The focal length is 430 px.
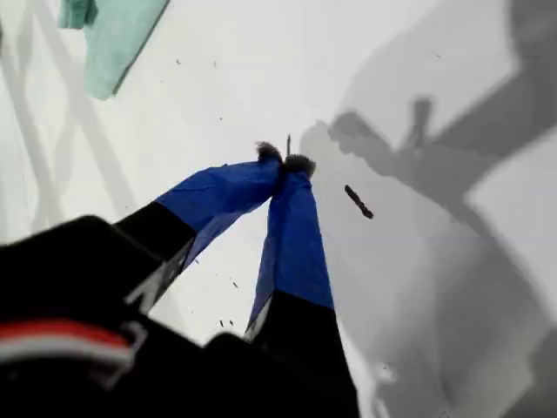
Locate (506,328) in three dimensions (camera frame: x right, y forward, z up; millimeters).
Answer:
(74, 138, -38)

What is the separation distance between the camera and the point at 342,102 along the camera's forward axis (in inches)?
6.61

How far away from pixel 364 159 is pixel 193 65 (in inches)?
4.73

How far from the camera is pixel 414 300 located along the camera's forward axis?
6.24 inches

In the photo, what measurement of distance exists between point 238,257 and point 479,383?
0.12 metres

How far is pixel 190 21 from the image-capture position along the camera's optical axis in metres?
0.23

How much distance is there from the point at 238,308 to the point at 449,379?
115 millimetres

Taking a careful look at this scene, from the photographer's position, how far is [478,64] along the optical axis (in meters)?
0.13

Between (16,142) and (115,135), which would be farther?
(16,142)

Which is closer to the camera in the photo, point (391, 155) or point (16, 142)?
point (391, 155)

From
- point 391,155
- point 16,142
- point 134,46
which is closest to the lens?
point 391,155

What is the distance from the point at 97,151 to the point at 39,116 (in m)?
0.17

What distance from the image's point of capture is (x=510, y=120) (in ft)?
0.42

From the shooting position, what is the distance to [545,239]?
0.13 m

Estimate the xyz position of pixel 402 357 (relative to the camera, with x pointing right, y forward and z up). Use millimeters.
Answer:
(49, 165, -57)

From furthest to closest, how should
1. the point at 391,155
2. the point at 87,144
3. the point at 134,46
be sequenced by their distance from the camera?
the point at 87,144 → the point at 134,46 → the point at 391,155

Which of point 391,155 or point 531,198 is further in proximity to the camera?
point 391,155

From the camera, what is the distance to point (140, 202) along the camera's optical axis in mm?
299

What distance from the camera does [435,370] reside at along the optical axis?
0.16m

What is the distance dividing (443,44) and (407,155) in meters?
0.04

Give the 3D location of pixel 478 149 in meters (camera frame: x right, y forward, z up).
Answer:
(0.064, 0.135, 0.019)

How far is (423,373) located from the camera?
0.16m

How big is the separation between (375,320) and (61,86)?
0.37m
